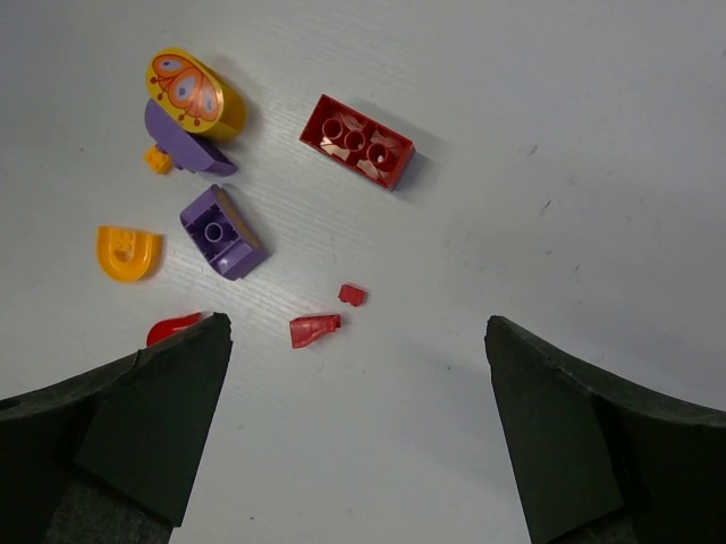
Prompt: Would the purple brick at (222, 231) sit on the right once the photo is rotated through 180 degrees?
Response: yes

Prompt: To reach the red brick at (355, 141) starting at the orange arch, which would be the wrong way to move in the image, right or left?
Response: left

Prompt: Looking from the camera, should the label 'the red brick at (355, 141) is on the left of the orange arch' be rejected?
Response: yes

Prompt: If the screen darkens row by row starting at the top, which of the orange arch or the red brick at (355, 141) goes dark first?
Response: the red brick

